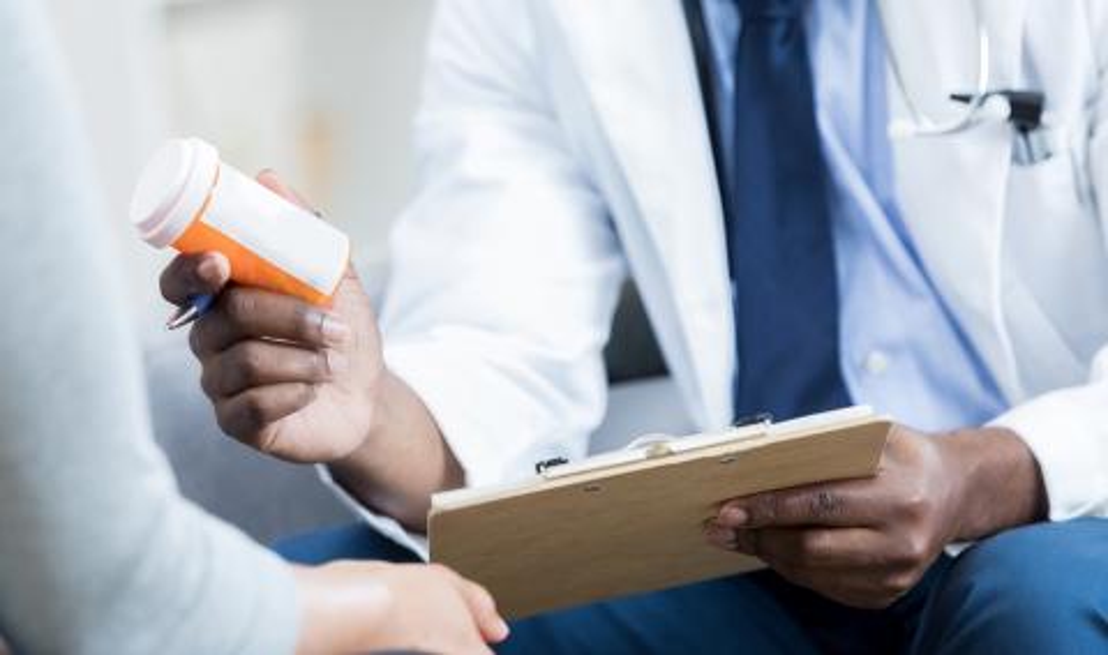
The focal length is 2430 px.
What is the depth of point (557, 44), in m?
1.91
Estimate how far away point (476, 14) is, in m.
1.99
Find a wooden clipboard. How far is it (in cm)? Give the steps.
Location: (635, 510)
Endpoints: (437, 561), (885, 437)
Size in pixels = sqrt((885 - 437)^2 + (561 - 437)^2) = 465 px
Real size ≈ 29.0 cm
Distance from the camera = focal length * real size / size in pixels = 2430 * 29.0 / 465 = 151.5 cm
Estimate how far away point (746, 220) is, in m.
1.86
